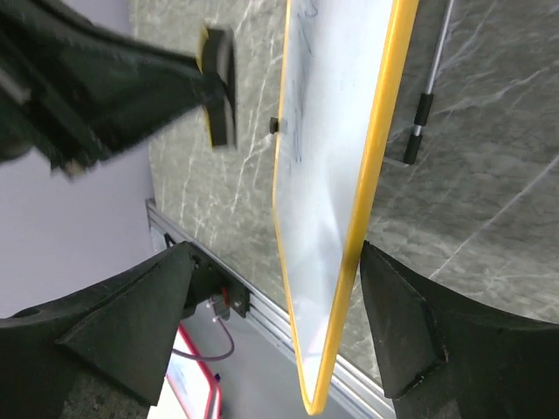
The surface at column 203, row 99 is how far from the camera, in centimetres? about 20.9 centimetres
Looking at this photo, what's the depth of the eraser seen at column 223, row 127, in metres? about 0.220 metres
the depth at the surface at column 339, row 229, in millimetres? about 149 millimetres
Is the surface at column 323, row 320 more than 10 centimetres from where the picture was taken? yes
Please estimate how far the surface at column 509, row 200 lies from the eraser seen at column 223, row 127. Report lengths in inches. about 8.8 inches
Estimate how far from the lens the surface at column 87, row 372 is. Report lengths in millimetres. about 72 millimetres
